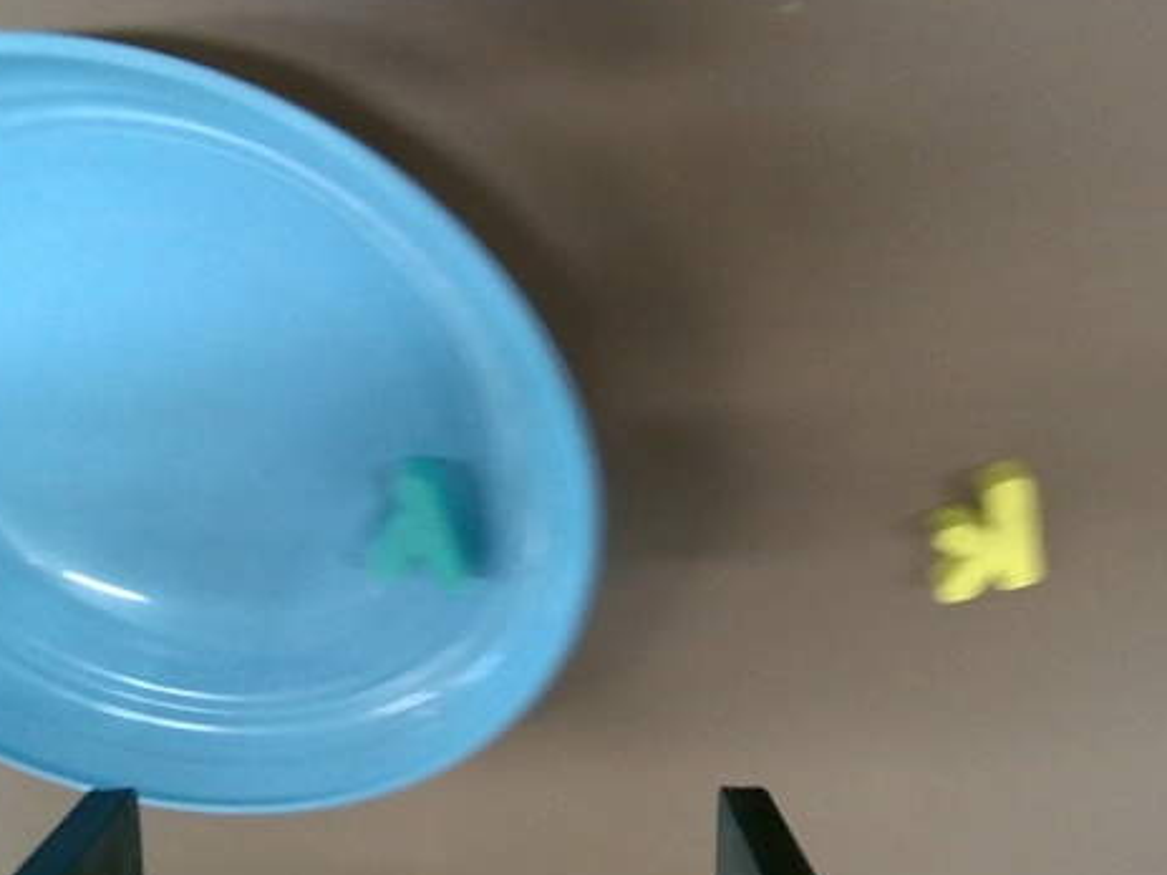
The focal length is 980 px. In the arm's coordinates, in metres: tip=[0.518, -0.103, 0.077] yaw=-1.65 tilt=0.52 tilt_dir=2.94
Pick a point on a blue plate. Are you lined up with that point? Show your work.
Blue plate: pixel (114, 409)
Going straight down, the gripper lands at: (467, 536)
Gap right in the image ≈ -0.079 m
Gap up in the image ≈ 0.029 m
Image right, in the arm's axes = (cos(yaw), sin(yaw)) = (cos(-1.65), sin(-1.65)) = (-0.079, -0.997)
Image up, in the arm's axes = (-sin(yaw), cos(yaw)) = (0.997, -0.079)
Move = gap right × image right + gap up × image up = -0.079 × (-0.079, -0.997) + 0.029 × (0.997, -0.079) = (0.035, 0.076) m
Target = tip + move = (0.518, -0.103) + (0.035, 0.076) = (0.553, -0.027) m
Distance to move = √(0.035² + 0.076²) = 0.084 m
Lined up (within 0.02 m)? 0.084 ≥ 0.02, so no
